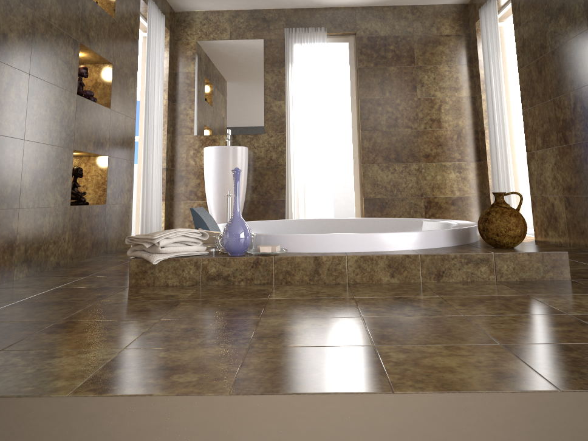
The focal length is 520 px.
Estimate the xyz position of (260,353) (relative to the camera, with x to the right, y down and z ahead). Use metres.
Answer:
(-0.09, 0.33, 1.45)

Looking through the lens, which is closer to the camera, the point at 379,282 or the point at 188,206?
the point at 379,282

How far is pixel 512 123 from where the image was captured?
5.31 meters

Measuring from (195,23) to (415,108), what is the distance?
2.65 m

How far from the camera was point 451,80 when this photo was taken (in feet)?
18.3

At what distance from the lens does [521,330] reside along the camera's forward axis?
5.36 feet

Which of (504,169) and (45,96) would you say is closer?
(45,96)

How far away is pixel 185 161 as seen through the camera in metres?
5.72

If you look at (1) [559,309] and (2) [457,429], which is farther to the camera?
(1) [559,309]

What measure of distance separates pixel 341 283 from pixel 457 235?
75cm

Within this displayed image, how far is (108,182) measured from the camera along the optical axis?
13.0 ft

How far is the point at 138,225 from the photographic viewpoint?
553 centimetres

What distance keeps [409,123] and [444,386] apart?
473cm

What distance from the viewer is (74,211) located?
344cm

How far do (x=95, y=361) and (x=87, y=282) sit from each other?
1.36 metres

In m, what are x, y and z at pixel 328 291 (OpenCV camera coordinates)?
(0.14, 0.29, 2.31)

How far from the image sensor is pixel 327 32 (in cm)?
560

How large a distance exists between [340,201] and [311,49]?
315 cm

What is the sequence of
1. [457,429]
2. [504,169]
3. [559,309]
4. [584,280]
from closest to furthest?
[457,429], [559,309], [584,280], [504,169]

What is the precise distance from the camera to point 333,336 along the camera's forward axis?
1.61 metres

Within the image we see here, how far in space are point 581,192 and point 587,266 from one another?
0.94m

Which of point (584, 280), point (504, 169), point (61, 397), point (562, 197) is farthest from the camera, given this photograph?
point (504, 169)

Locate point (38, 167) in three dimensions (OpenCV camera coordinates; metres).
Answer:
(-1.42, -0.29, 2.94)
